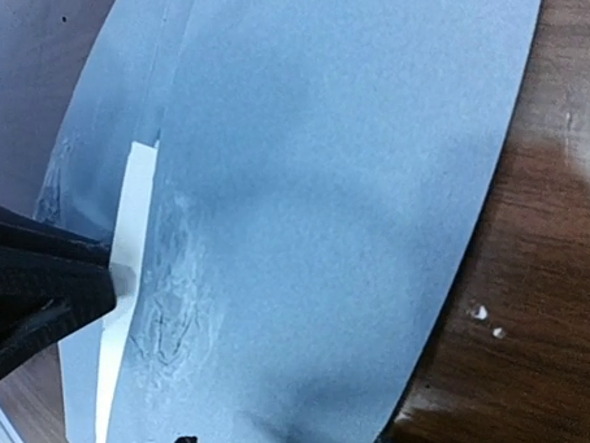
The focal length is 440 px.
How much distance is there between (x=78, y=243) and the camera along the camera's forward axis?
12.8 centimetres

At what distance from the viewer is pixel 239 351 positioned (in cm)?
11.3

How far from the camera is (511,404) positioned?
78 millimetres

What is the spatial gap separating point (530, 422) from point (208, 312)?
8.7cm

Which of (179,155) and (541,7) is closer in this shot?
(541,7)

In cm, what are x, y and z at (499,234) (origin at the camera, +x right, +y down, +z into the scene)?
(4.0, 0.2, 8.0)

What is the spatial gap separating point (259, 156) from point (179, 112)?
0.114ft

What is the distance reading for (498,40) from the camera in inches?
3.05

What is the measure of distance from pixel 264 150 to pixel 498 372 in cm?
7.5

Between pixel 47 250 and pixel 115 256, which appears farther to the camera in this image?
pixel 115 256

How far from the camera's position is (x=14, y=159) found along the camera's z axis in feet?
0.696

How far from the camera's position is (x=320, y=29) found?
0.329 ft

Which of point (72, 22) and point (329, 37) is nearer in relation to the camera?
point (329, 37)

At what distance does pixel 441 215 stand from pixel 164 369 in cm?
9.7

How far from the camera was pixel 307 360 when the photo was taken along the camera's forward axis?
0.102 m

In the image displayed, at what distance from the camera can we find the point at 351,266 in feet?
0.314

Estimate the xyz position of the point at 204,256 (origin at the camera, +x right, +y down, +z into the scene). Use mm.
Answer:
(-25, 10, 120)
